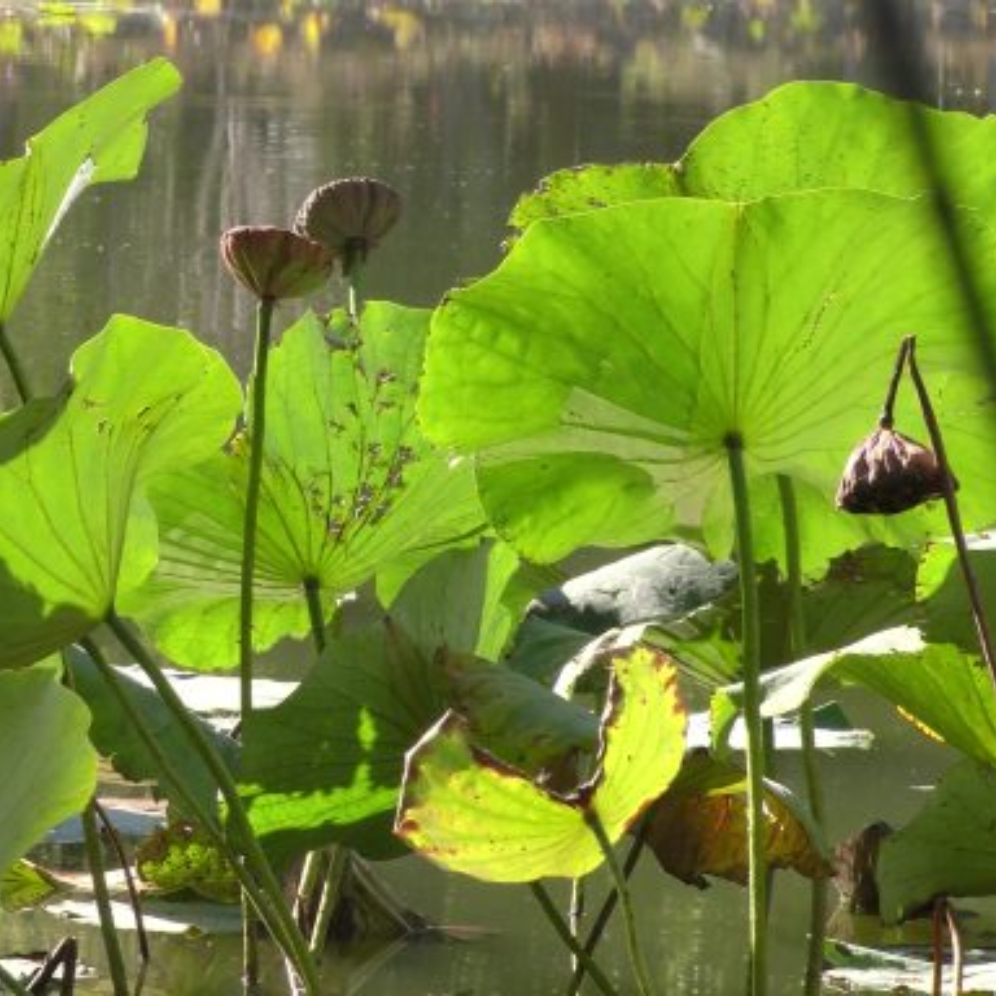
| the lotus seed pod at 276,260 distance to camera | 3.573 m |
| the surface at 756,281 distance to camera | 3.423 m |
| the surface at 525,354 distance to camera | 3.528 m |
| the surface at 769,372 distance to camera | 3.451 m |
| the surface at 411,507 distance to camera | 3.988 m |
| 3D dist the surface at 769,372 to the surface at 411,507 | 0.603 m |
